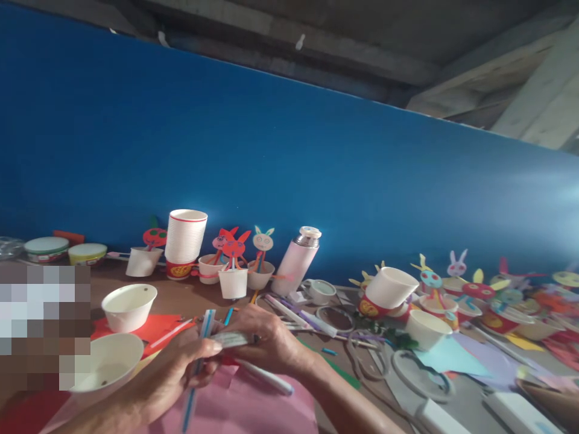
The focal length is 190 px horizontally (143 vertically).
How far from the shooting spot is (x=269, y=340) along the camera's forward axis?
0.747 feet

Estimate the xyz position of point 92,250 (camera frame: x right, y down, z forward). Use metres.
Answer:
(-0.454, 0.103, 0.391)

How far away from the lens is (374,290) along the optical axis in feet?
1.486

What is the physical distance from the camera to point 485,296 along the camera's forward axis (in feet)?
1.696

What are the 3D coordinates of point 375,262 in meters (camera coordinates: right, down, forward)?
(0.241, 0.172, 0.567)

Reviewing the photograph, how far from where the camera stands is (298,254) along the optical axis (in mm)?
426

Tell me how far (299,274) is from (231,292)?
0.163 meters

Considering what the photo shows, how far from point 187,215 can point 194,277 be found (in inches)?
8.70

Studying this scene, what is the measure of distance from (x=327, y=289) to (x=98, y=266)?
554mm

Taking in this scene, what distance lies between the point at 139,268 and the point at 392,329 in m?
0.594

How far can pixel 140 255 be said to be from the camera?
382 millimetres

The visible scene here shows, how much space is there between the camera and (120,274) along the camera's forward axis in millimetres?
403

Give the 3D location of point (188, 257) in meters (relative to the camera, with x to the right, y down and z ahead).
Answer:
(-0.230, 0.121, 0.406)

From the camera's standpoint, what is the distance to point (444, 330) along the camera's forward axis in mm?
408

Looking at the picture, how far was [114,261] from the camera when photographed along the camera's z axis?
411 mm

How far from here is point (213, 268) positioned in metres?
0.430

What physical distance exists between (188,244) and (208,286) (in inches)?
6.08

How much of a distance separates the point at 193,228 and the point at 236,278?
176 mm
